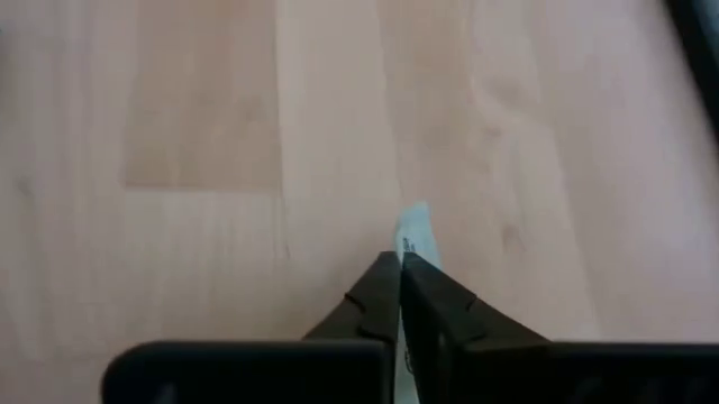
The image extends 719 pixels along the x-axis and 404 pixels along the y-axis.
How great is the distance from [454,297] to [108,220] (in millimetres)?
97

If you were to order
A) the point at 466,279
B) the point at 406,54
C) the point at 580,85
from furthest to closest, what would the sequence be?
the point at 580,85 > the point at 406,54 > the point at 466,279

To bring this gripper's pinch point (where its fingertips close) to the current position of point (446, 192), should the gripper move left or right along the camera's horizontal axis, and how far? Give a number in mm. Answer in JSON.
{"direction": "right", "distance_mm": 24}

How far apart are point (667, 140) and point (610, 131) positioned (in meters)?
0.055

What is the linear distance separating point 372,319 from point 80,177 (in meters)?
0.095

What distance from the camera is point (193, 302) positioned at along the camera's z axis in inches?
4.15

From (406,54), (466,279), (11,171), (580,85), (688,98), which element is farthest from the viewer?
(688,98)

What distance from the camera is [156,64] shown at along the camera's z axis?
0.121 meters

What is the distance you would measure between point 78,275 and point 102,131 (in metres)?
0.043

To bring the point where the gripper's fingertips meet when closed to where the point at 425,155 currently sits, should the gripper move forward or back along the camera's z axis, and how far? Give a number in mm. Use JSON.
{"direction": "forward", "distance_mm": 44}

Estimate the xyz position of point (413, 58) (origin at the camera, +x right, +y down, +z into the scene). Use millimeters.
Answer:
(23, -67, 167)

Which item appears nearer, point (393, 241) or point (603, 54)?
point (393, 241)

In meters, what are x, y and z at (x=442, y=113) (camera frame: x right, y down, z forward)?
(0.036, -0.041, 0.163)

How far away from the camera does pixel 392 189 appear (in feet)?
0.467

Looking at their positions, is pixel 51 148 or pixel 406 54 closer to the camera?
pixel 51 148

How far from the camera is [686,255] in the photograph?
0.202 m

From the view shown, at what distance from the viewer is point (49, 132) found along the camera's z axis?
10.4cm

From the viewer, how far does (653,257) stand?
191 mm

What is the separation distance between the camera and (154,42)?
123 mm

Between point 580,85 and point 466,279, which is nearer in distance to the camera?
point 466,279

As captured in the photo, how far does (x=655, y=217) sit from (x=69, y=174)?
26.6cm

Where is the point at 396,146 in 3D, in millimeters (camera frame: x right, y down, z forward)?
(14, -24, 148)

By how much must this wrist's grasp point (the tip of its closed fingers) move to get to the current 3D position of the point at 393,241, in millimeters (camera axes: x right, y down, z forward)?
(1, -5, 26)

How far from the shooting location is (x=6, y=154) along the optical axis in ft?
0.323

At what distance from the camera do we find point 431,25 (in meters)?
0.178

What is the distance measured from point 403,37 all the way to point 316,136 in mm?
71

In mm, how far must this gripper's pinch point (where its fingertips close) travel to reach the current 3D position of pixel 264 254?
43
